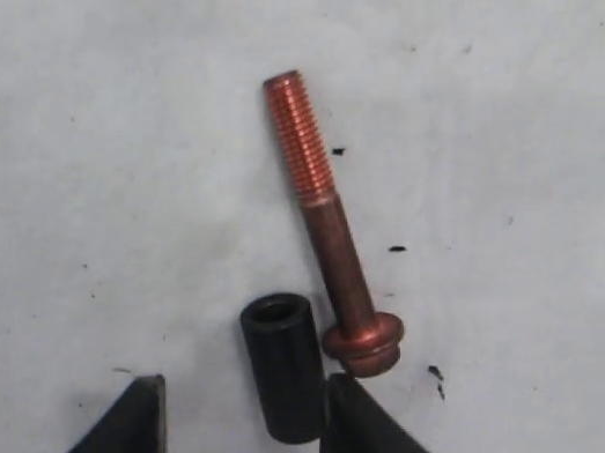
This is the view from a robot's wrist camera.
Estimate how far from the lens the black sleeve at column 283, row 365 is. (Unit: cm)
About 14.1 centimetres
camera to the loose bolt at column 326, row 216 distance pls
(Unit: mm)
About 133 millimetres
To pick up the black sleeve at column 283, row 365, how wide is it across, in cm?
About 1.8 centimetres
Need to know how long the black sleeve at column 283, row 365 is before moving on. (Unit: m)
About 0.040 metres
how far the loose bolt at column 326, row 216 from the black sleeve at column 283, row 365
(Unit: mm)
About 39 millimetres
